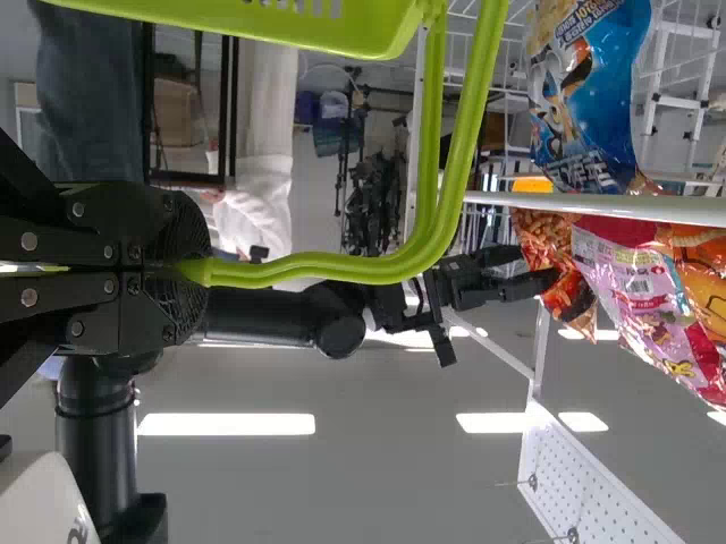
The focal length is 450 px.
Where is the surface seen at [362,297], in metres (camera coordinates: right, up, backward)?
(0.000, -0.035, -0.515)

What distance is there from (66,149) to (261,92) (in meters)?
0.587

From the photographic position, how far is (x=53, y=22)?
96.4 centimetres

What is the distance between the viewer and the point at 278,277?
0.192 metres

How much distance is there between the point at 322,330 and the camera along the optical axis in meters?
0.495

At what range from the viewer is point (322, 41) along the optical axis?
0.888 ft

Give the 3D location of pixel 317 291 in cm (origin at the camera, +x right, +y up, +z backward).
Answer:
(-5.2, -2.8, -51.3)

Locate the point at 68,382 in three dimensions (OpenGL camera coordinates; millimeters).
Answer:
(-272, -107, -408)

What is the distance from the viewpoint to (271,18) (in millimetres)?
266

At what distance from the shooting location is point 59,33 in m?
0.967

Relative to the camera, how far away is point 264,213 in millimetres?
1455

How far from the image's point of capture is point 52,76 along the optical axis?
0.979 meters

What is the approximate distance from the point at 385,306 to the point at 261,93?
43.44 inches

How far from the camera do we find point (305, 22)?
0.880 feet

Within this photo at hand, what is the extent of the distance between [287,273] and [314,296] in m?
0.322
